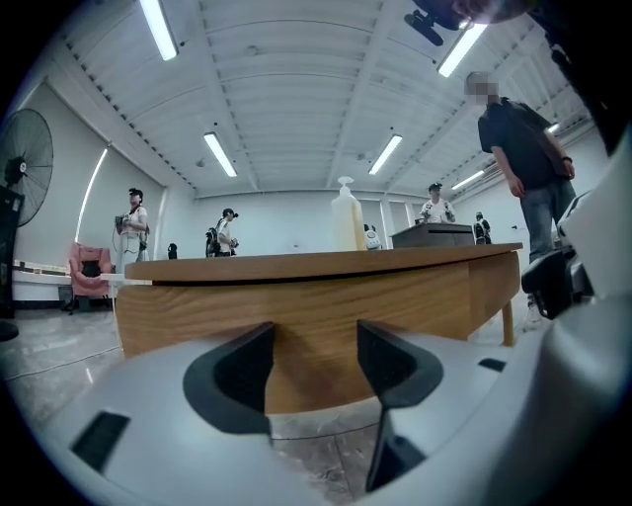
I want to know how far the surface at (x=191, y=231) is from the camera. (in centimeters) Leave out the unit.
328.1
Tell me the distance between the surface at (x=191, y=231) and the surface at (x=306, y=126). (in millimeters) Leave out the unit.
3755
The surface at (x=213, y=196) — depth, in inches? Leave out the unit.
139.7
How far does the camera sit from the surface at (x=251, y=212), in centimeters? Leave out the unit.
365.6
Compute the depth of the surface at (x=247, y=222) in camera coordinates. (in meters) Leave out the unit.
3.602
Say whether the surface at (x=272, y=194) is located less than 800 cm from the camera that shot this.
Yes
